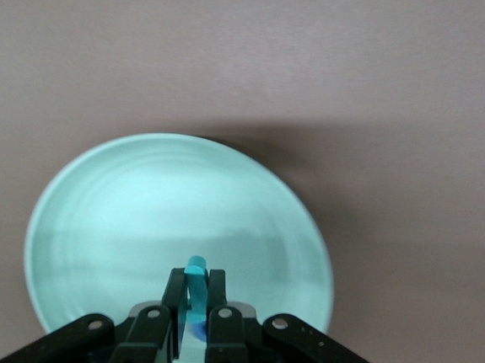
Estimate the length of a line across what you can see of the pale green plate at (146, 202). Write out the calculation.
Physical span: about 17.9 cm
Opposite edges: (28, 232), (319, 232)
Span in pixels = 319 - 28 = 291 px
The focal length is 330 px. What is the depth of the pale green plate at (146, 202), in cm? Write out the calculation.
Distance = focal length * physical span / span in pixels = 330 * 17.9 / 291 = 20.3 cm
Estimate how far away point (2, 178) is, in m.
0.232
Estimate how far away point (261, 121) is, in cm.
20.1
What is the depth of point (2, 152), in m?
0.228
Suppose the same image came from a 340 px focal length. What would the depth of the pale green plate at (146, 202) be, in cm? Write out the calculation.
Distance = focal length * physical span / span in pixels = 340 * 17.9 / 291 = 20.9 cm
